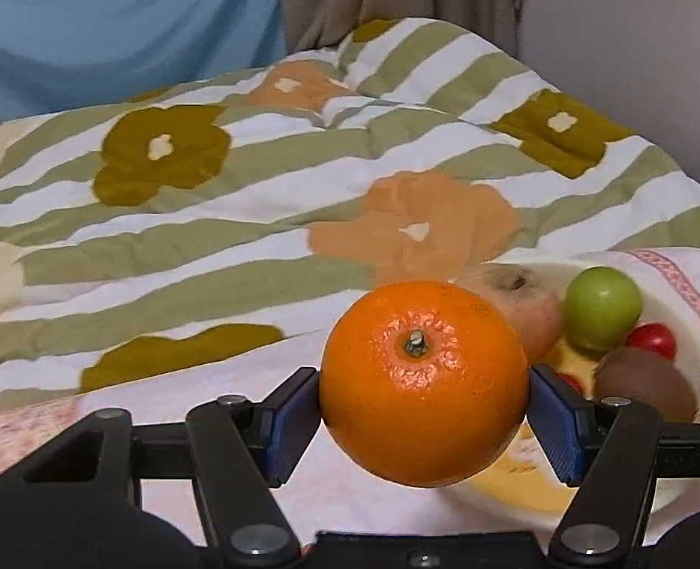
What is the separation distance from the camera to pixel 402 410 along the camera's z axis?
0.127 meters

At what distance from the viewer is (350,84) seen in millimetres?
1142

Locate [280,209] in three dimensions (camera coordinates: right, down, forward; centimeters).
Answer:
(-10.1, -10.6, 79.5)

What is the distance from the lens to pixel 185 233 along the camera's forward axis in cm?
76.7

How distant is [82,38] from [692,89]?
55.77 inches

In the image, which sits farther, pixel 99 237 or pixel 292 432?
pixel 99 237

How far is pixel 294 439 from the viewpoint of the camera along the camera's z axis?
0.400 ft

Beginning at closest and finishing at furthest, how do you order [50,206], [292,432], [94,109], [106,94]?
1. [292,432]
2. [50,206]
3. [94,109]
4. [106,94]

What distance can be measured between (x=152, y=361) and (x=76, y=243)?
269 mm

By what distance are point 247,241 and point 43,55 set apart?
946 mm

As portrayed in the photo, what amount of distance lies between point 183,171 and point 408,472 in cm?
80.0

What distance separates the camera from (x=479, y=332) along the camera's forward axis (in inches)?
5.22

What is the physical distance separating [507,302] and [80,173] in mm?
845

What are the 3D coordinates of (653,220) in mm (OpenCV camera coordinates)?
(401, -83, 663)

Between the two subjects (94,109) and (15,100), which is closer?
(94,109)

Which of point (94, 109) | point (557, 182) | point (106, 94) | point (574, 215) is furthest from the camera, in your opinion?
point (106, 94)

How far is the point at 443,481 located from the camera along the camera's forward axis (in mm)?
135

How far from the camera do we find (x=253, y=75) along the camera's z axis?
1.202 metres

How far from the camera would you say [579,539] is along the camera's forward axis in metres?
0.061

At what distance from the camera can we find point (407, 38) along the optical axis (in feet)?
3.519

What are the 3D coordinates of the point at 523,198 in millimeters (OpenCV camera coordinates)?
(244, -121, 759)

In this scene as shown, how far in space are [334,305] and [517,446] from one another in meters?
0.378

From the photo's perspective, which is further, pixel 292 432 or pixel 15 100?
pixel 15 100
